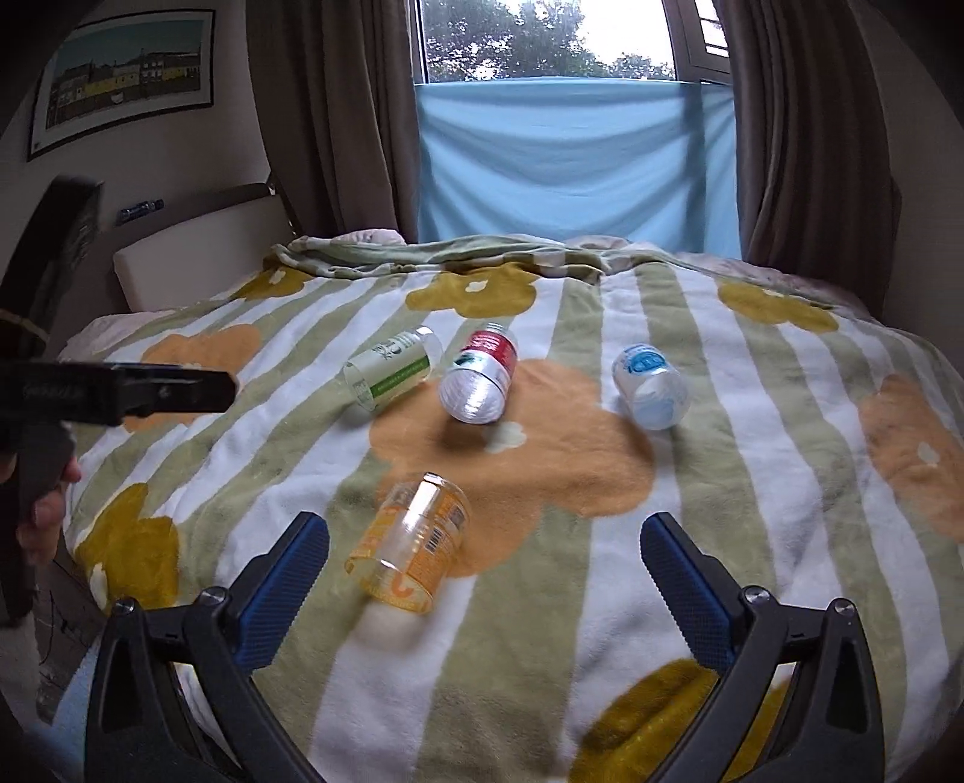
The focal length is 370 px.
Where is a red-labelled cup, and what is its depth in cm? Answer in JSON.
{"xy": [482, 383], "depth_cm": 33.7}
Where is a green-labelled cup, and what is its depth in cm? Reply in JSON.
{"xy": [392, 374], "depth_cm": 39.0}
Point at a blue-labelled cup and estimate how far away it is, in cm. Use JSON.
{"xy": [651, 389], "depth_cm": 29.7}
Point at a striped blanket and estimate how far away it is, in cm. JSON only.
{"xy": [603, 633], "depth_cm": 17.6}
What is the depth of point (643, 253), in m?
0.65
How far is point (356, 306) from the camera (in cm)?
63.6
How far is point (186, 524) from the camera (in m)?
0.25
